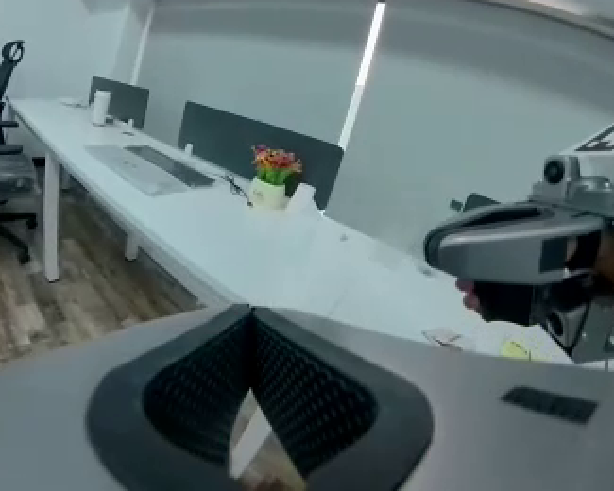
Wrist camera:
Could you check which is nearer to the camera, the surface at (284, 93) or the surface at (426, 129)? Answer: surface at (426, 129)
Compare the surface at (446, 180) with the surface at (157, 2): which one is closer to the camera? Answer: surface at (446, 180)
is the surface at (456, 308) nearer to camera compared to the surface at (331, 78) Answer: Yep
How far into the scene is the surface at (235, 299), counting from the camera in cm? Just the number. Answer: 48.9
